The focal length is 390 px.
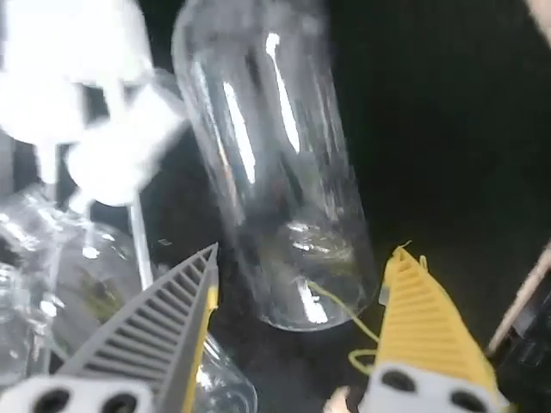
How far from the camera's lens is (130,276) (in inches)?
6.38

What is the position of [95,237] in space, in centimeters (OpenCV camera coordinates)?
(-6.9, 1.5, 16.0)

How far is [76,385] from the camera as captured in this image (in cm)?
7.1

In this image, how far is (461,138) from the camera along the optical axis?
141 millimetres

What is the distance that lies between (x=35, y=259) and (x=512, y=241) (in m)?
0.190

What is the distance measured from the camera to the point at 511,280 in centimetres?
15.3

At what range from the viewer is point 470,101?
5.41 inches

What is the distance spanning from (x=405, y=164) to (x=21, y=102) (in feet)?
0.445

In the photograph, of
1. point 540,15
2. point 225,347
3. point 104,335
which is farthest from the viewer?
point 225,347

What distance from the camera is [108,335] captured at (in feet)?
0.288

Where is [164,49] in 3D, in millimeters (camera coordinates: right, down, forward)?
(-36, -55, 141)

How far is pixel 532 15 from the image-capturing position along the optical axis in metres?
0.128

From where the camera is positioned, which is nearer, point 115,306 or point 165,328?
point 165,328

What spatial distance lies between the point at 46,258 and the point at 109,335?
0.094 m

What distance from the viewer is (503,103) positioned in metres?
0.137

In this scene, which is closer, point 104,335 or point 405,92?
point 104,335

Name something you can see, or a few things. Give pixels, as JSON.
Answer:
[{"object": "clear bottle", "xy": [266, 156]}]

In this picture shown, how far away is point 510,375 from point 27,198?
0.699ft
